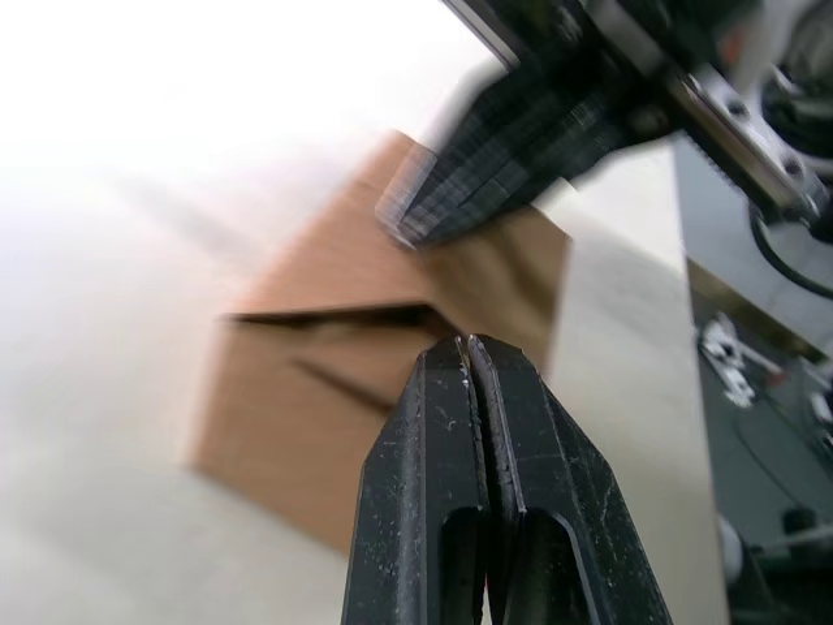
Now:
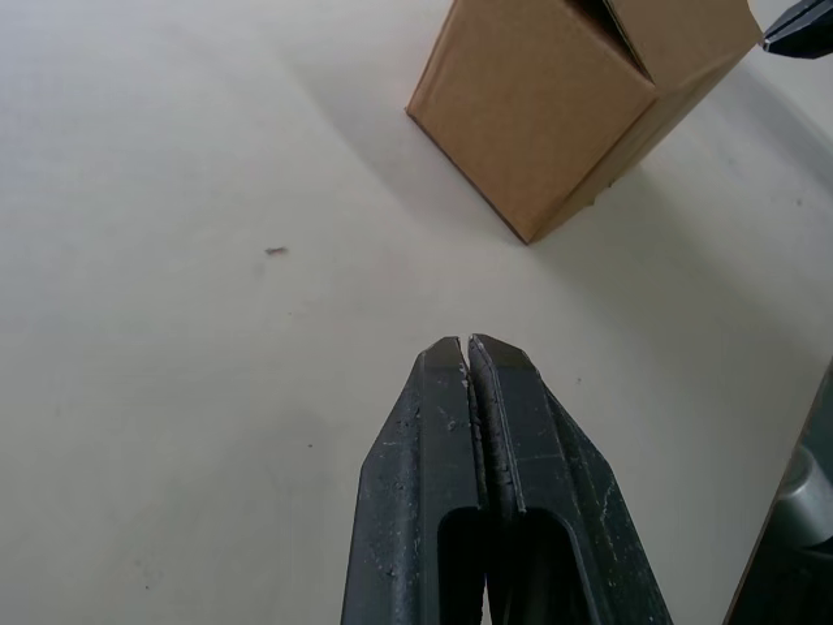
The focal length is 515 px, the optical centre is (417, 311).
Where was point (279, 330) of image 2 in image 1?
out of view
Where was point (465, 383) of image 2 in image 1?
on the gripper
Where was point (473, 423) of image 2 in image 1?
on the gripper
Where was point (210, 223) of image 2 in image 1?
out of view
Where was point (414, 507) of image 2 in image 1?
on the gripper
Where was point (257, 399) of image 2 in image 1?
out of view
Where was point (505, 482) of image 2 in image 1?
on the gripper
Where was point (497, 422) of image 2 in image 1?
on the gripper
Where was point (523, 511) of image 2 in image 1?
on the gripper
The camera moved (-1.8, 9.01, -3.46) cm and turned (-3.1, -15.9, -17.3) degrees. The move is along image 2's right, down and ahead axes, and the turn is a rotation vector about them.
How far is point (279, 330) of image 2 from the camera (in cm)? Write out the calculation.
Match in image 1: out of view, so can't triangulate
Depth ≈ 14.5 cm
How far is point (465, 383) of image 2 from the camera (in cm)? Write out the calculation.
Match in image 1: it moves with the camera, so can't triangulate
Depth ≈ 7.5 cm
